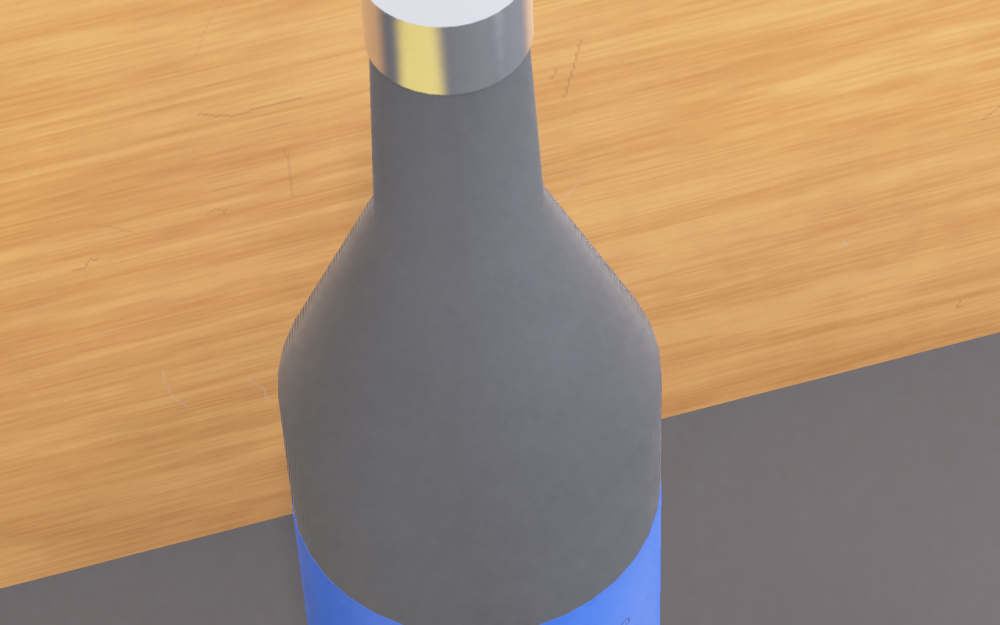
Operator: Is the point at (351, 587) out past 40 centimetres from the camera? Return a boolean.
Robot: True
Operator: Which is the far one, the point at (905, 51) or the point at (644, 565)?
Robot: point at (905, 51)
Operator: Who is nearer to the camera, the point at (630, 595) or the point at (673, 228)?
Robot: point at (630, 595)
